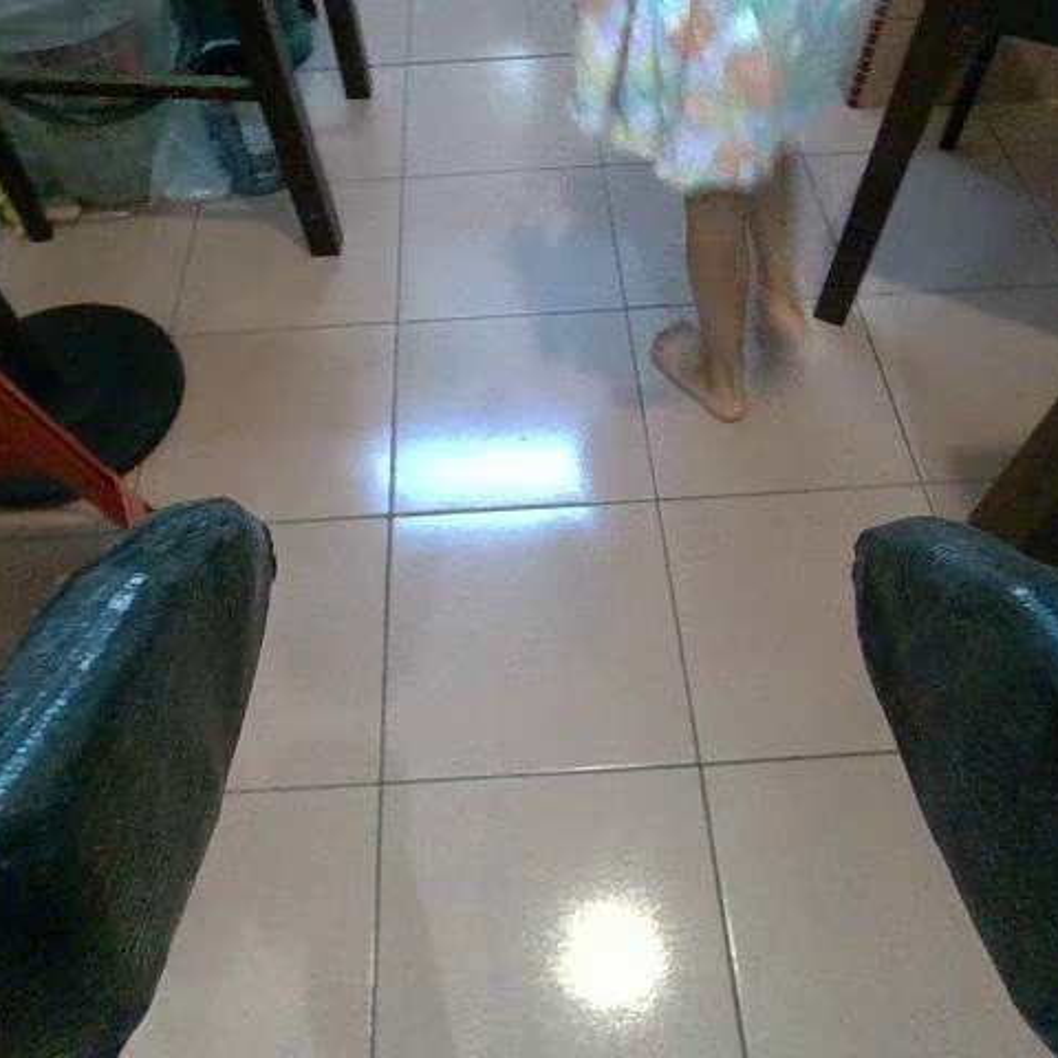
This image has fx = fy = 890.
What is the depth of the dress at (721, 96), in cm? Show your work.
Physical size ≈ 19.8 cm
Opposite edges: (576, 96), (832, 96)
Size in the image = 832 - 576 = 256 px
Distance from the camera = focal length × physical size / size in the image = 890 × 19.8 / 256 = 68.8 cm
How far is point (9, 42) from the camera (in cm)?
94.1
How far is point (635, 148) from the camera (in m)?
0.720
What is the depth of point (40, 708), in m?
0.061
